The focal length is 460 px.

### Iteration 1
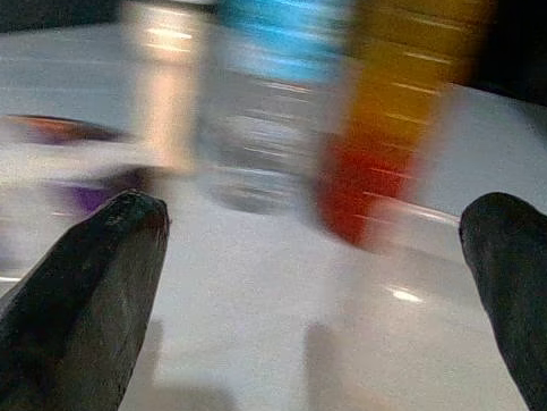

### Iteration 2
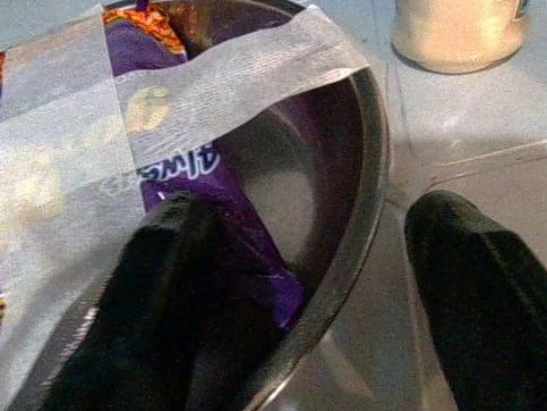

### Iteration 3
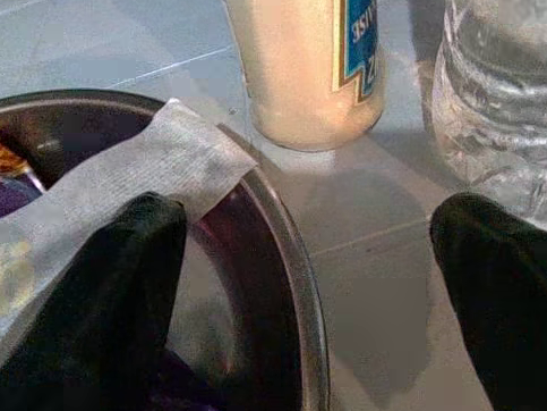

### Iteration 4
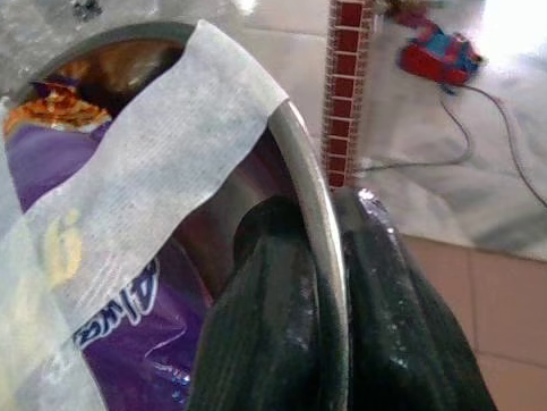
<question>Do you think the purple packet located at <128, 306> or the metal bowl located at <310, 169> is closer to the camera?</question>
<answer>The metal bowl</answer>
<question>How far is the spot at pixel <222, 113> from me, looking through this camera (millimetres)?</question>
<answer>93 mm</answer>
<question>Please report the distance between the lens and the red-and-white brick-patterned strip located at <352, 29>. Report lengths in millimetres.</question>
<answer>825 mm</answer>
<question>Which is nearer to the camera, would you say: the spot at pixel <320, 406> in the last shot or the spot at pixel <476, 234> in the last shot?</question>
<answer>The spot at pixel <320, 406> in the last shot</answer>
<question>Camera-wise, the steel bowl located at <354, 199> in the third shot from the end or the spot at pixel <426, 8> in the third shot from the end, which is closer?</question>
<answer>The steel bowl located at <354, 199> in the third shot from the end</answer>
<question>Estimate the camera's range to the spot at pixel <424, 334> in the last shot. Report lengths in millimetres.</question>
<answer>60 mm</answer>
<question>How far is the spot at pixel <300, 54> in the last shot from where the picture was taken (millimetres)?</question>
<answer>891 mm</answer>
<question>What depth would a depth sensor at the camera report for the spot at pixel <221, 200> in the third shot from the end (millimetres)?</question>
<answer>103 mm</answer>
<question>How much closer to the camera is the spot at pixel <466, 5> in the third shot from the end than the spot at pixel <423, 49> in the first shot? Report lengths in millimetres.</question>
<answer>80 mm</answer>
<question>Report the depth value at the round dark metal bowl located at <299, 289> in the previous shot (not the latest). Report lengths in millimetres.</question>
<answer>94 mm</answer>
